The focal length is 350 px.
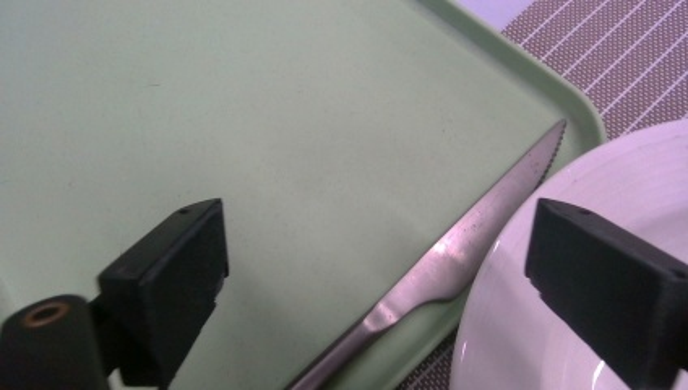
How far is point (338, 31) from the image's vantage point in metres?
0.193

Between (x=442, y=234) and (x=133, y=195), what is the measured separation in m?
0.153

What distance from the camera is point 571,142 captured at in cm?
16.1

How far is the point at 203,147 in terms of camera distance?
183 mm

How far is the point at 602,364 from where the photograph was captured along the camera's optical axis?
0.127m

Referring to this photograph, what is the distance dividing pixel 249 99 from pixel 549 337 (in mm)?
170

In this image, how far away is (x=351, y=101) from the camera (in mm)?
181

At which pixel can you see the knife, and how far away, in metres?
(453, 268), 0.150 metres

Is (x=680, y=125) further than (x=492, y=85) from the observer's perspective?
No

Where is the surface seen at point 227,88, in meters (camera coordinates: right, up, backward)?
(-0.063, 0.057, -0.191)

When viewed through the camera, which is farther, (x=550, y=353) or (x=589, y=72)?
(x=589, y=72)

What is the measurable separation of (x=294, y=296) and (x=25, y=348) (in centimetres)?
11.1

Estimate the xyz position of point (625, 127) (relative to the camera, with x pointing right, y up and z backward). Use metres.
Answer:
(0.131, 0.031, -0.162)

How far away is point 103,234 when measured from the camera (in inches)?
6.88

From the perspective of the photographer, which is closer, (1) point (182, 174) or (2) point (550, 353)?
(2) point (550, 353)

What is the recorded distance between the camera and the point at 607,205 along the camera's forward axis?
124 mm

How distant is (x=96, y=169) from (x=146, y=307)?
6.35 inches

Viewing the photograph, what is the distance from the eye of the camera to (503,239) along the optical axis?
0.122 meters
